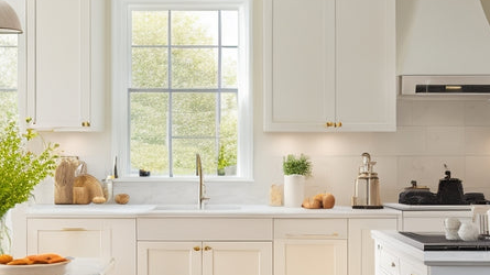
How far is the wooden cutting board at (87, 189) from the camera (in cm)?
583.2
